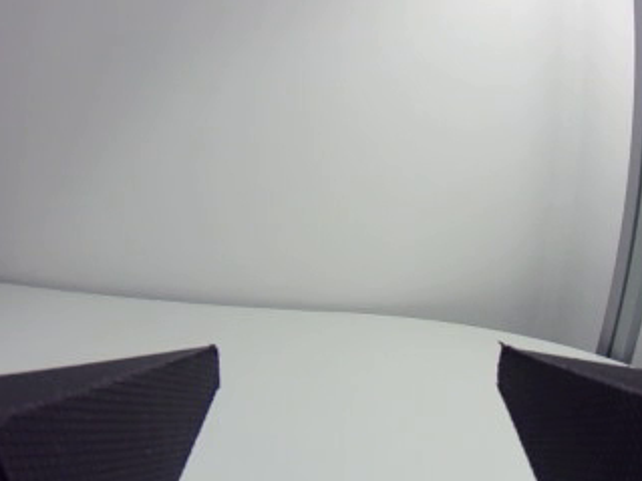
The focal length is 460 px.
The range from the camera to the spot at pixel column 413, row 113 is 0.765 m.
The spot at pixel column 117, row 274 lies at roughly 0.779 m from the camera.
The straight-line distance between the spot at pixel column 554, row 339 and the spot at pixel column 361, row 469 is 0.692 m.
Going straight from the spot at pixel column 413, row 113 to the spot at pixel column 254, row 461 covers 0.616 m.
